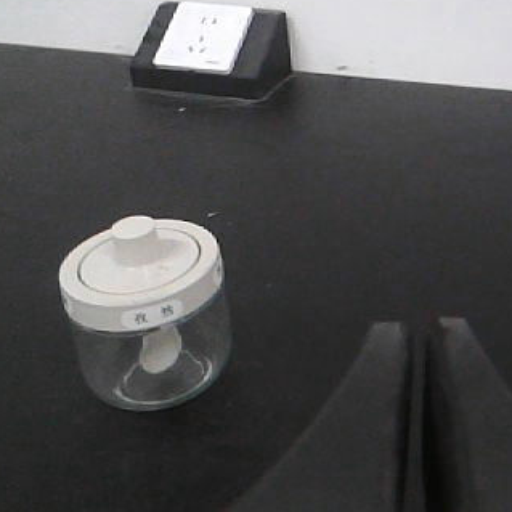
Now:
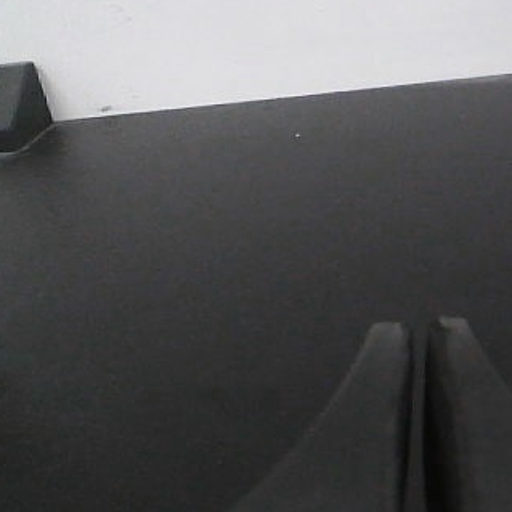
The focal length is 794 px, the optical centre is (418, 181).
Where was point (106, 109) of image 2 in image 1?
[343, 69]
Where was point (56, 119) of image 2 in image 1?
[295, 70]
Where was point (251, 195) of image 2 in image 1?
[475, 210]
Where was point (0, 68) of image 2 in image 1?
[256, 13]
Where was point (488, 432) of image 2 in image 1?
on the gripper
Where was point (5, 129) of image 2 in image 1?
[252, 77]
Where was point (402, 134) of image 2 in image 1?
out of view
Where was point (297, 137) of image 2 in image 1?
out of view
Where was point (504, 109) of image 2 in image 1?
out of view
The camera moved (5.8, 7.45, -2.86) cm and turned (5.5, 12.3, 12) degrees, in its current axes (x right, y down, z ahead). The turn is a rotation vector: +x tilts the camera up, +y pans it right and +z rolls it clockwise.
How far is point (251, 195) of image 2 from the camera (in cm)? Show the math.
Same point in image 1: (475, 210)
Lens distortion: small
Without the rotation = (475, 210) rotated by (-5.5, -12.3, -12) degrees = (318, 292)
Shift in y = 292 - 195 = 97 px
Pixels from centre = 292 - 181 = 111 px
Depth = (focal length × move down - pixels from centre × move ahead) / shift = (794 × 7.45 - 111 × (-2.86)) / 97 = (5915.3 - (-317.46)) / 97 = 6232.76 / 97 = 64.3 cm
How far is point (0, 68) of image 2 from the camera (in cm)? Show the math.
Same point in image 1: (256, 13)
Lens distortion: small
Without the rotation = (256, 13) rotated by (-5.5, -12.3, -12) degrees = (46, 139)
Shift in y = 139 - 68 = 71 px
Pixels from centre = 139 - 181 = -42 px
Depth = (focal length × move down - pixels from centre × move ahead) / shift = (794 × 7.45 - (-42) × (-2.86)) / 71 = (5915.3 - 120.12) / 71 = 5795.18 / 71 = 81.6 cm
